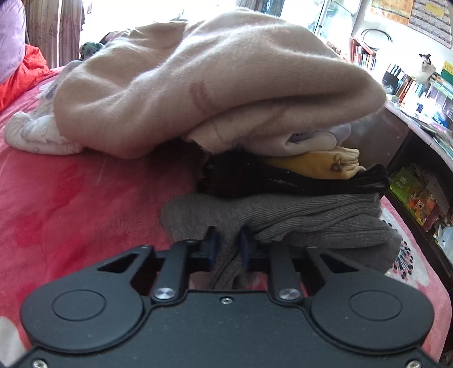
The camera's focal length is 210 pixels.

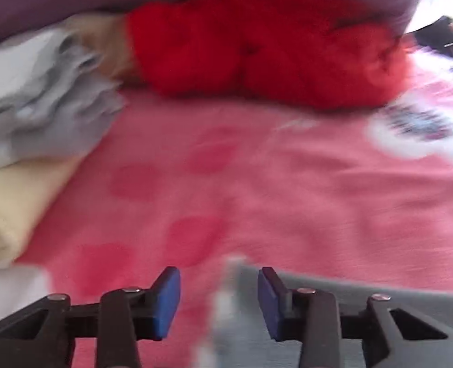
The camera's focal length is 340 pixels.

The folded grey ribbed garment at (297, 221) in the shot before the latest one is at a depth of 0.158 m.
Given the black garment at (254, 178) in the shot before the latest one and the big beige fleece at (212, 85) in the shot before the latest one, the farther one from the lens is the black garment.
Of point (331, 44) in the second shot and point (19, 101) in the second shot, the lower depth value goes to point (19, 101) in the second shot.
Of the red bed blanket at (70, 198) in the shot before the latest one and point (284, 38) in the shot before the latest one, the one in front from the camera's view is point (284, 38) in the shot before the latest one.
